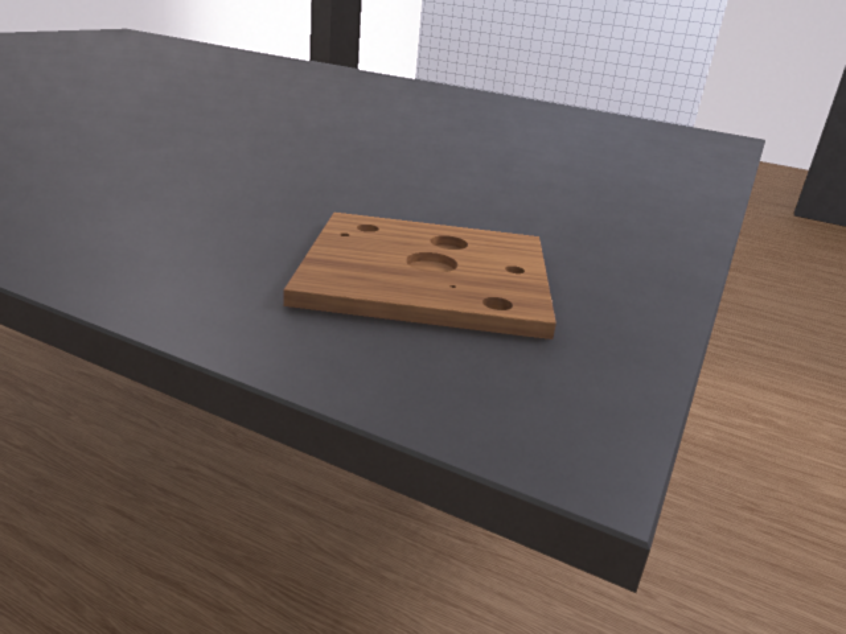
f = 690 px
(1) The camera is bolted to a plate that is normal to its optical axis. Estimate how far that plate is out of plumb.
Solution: ~27 deg
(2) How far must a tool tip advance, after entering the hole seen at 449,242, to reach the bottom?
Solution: ~0.3 inches
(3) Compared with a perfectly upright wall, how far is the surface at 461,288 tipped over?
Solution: ~90 deg
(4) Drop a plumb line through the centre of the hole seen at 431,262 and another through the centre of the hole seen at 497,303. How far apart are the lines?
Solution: ~3.1 inches
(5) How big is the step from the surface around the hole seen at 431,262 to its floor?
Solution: ~0.3 inches
